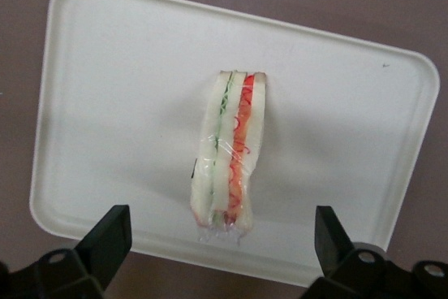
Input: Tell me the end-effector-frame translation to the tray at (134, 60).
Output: 0.099 m to the left, 0.075 m up, 0.159 m forward
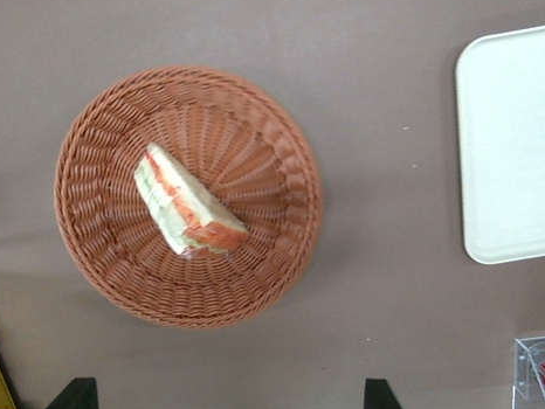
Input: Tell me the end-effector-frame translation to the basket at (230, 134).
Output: 0.028 m to the left, 0.112 m up, 0.375 m forward
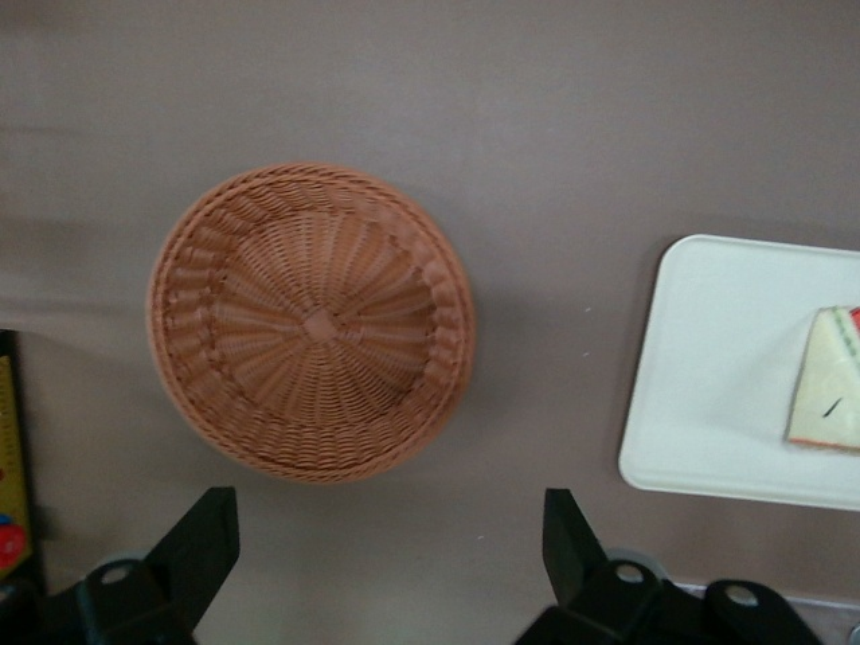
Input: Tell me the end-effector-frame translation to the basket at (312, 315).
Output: 0.103 m to the left, 0.009 m up, 0.347 m forward
